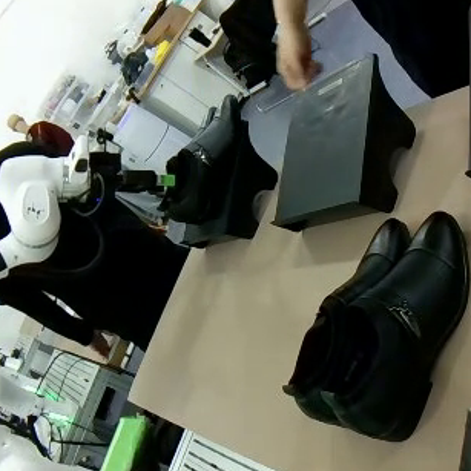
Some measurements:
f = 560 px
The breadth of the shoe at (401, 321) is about 4.3 inches.
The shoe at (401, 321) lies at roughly 21.7 inches from the camera.
